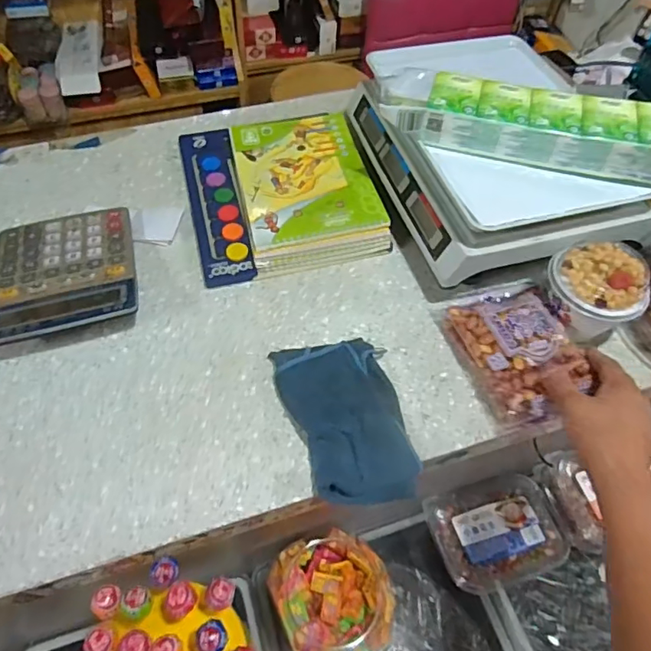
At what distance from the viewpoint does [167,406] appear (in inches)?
21.13

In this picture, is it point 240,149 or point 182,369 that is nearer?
point 182,369

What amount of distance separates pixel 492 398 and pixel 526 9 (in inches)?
62.75

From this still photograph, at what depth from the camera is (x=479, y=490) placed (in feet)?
2.49

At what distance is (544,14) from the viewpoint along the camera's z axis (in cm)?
161.2

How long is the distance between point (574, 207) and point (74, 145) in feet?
2.24

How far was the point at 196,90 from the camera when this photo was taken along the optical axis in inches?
54.75

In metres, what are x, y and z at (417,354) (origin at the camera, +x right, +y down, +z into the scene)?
(0.096, 0.028, 0.580)

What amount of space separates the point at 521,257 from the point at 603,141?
139 millimetres

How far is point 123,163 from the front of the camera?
73.4 centimetres

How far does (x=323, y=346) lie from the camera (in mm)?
565

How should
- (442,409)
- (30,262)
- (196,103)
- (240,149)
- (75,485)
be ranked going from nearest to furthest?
(75,485), (442,409), (30,262), (240,149), (196,103)

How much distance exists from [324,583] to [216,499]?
0.25m

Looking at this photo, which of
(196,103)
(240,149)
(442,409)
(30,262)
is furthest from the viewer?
(196,103)

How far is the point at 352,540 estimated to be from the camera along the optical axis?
2.256ft

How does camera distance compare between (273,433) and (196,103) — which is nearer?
(273,433)

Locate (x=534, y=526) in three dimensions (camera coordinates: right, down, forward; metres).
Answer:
(0.274, 0.260, 0.748)

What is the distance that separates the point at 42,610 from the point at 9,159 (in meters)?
0.62

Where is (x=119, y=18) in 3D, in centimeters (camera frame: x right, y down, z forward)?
(-57.4, -85.2, 136.0)

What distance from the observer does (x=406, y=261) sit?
25.65 inches

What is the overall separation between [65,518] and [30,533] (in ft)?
0.10

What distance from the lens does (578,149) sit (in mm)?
542
